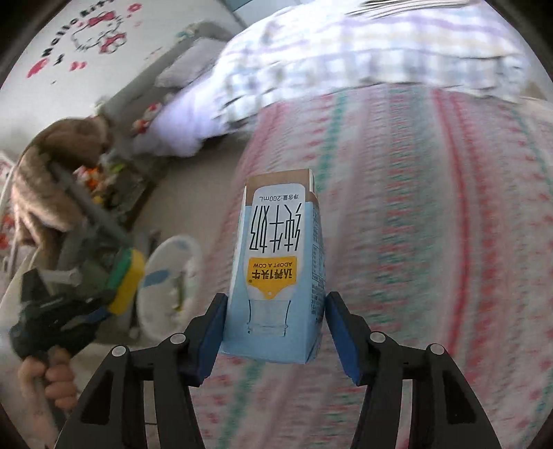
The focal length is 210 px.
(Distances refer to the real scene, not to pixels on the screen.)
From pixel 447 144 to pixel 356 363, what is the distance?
23.0 cm

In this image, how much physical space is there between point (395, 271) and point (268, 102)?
35.7 cm

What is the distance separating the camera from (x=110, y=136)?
1.072 meters

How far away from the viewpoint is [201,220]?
0.879 meters

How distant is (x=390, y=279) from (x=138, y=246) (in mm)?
1111

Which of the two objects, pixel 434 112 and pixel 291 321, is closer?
pixel 291 321

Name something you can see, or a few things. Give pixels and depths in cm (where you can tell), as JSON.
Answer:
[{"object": "bucket", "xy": [172, 276], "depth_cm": 38.3}, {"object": "brown plush toy", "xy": [40, 187]}, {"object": "light blue milk carton", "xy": [280, 262], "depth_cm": 10.1}, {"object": "sponge", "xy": [125, 280]}, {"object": "patterned bed cover", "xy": [432, 242], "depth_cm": 13.6}]

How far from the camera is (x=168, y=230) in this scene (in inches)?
39.91

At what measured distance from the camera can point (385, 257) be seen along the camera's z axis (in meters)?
0.153

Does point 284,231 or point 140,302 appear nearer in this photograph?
point 284,231

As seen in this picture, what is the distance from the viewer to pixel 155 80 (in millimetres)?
1073

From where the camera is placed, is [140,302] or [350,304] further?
[140,302]

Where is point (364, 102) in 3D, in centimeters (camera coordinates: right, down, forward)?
(12.1, -19.6, 23.4)

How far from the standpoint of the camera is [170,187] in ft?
4.198

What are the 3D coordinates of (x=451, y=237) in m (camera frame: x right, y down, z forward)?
(0.137, -0.004, 0.128)

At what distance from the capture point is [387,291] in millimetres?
141

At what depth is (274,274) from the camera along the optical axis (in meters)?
0.100

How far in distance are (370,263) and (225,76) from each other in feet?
1.331
